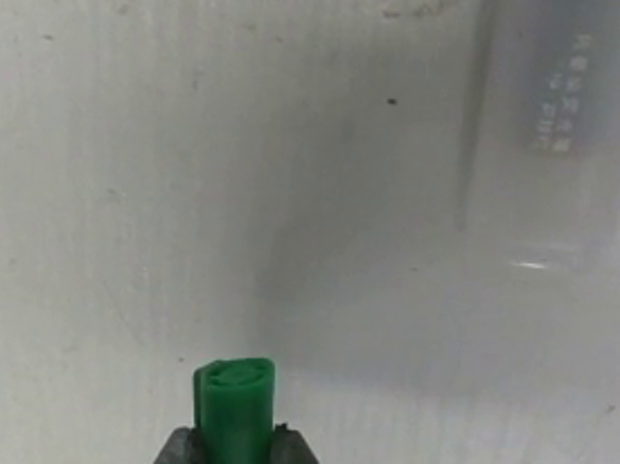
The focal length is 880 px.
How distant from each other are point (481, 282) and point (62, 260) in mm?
81

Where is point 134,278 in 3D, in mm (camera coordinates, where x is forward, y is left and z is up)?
(171, 35, -9)

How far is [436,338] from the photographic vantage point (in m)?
0.163

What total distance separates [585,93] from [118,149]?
81 millimetres

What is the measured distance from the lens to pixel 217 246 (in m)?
0.165

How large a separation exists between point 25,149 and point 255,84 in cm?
4.7

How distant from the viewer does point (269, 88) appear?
0.506 ft

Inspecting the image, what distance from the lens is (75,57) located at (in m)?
0.159

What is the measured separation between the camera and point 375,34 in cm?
14.8

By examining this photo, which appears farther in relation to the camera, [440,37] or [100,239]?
[100,239]

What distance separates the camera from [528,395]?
163 mm

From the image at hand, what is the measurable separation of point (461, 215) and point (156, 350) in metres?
0.066

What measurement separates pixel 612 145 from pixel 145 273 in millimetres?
87

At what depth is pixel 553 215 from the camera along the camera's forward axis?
146 mm

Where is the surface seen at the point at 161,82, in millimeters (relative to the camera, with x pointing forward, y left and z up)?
(157, 26, 26)

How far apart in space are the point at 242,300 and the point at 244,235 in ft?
0.043

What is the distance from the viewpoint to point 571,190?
0.141 m

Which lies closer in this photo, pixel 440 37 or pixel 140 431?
pixel 440 37

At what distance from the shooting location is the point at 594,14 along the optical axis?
12.8cm

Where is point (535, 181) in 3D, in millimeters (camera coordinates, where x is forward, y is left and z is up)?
(143, -35, 8)
